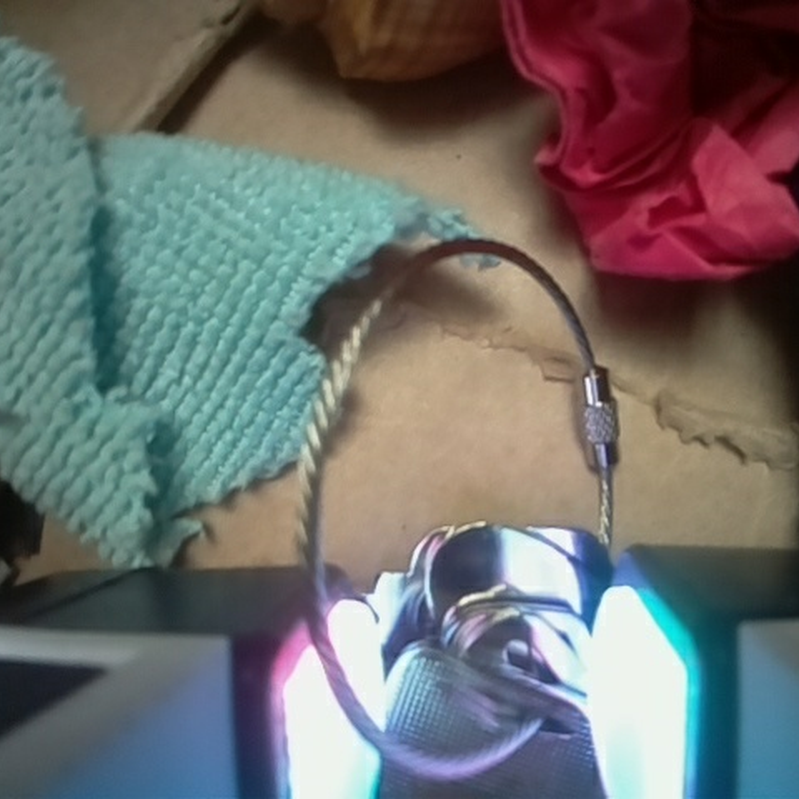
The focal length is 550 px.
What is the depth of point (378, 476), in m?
0.071
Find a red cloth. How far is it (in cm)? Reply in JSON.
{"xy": [691, 109], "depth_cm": 5.8}
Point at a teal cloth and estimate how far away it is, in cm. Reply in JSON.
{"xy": [140, 275], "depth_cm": 5.5}
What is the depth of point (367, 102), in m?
0.078
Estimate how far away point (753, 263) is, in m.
0.061
